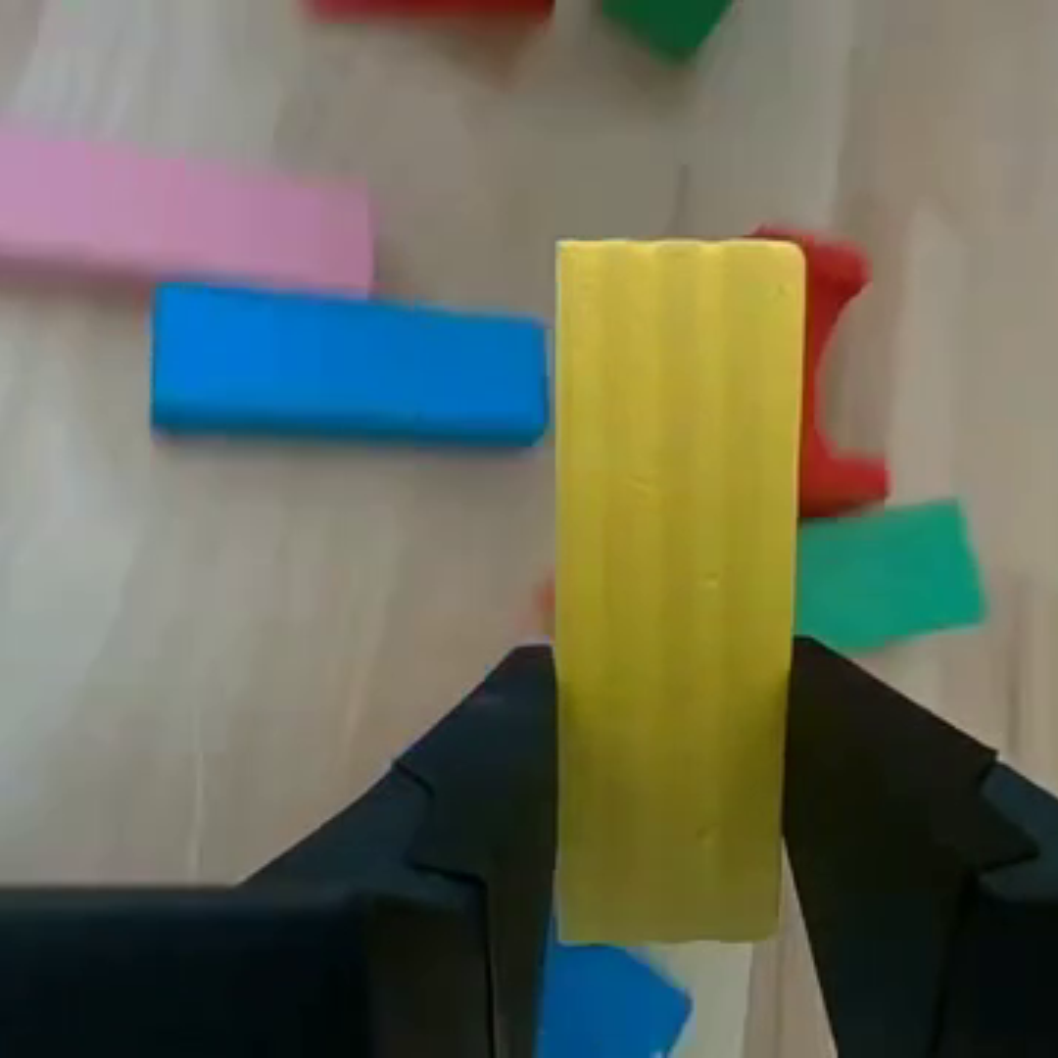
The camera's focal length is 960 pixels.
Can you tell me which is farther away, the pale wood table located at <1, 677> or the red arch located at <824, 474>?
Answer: red arch
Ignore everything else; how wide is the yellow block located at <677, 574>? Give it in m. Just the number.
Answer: 0.023
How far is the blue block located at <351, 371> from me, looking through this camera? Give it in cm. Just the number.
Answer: 18.1
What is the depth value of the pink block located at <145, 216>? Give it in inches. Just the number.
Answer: 6.8
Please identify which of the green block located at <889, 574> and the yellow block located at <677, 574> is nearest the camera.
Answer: yellow block
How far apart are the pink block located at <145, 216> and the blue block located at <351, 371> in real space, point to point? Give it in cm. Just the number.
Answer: 4.6
